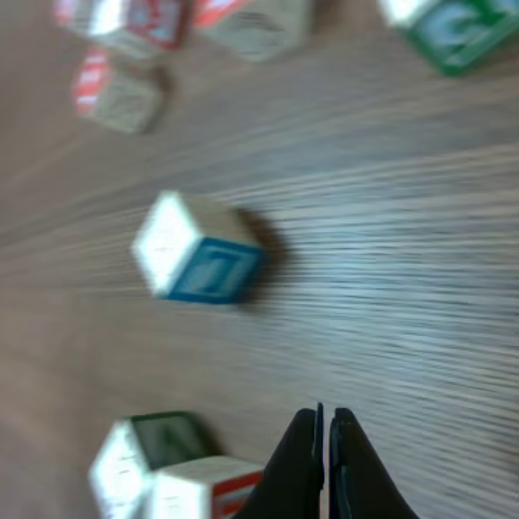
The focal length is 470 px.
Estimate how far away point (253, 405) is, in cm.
17.2
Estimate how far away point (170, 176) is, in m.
0.234
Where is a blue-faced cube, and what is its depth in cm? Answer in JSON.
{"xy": [196, 251], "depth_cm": 16.1}
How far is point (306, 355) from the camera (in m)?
0.159
